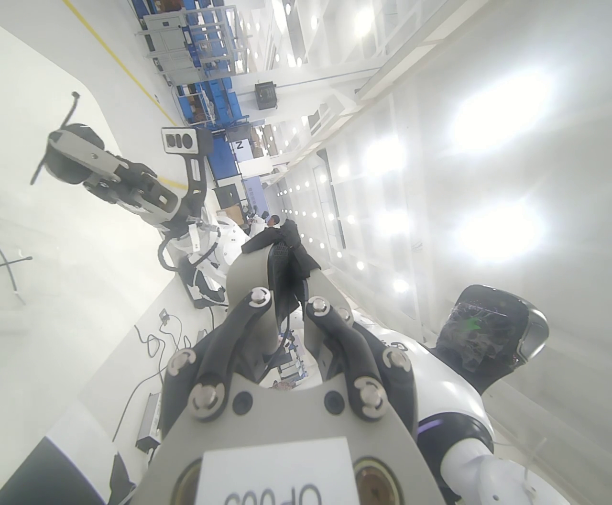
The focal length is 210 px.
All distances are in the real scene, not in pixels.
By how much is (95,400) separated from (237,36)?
20.675ft

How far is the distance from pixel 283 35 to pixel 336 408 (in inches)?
274.78

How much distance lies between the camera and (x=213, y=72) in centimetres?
456.9

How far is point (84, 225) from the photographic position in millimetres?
436

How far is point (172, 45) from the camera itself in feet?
13.238

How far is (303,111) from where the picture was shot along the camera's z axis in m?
5.375

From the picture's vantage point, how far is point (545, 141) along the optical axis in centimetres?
250.5

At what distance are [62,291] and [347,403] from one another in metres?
0.484

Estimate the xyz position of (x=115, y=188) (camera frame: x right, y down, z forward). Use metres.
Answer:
(-0.191, -0.067, 0.228)

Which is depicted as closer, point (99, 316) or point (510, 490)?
point (510, 490)

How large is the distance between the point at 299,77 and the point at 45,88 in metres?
5.644

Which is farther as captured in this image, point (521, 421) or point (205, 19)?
point (205, 19)

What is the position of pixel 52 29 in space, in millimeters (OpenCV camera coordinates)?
(-1796, -1642, 1582)

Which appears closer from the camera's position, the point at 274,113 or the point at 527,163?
the point at 527,163

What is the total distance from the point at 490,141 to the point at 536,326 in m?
3.696

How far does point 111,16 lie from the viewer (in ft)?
9.044

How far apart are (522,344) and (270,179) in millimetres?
6980

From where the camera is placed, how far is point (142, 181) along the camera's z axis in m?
0.238

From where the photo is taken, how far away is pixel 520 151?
8.853ft

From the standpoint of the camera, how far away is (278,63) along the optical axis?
527.7 centimetres

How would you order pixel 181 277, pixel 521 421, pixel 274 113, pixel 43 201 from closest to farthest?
pixel 43 201, pixel 181 277, pixel 521 421, pixel 274 113

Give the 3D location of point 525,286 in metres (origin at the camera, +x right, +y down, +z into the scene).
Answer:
(3.116, 0.476, 2.878)

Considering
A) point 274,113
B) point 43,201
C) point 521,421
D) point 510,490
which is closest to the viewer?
point 510,490
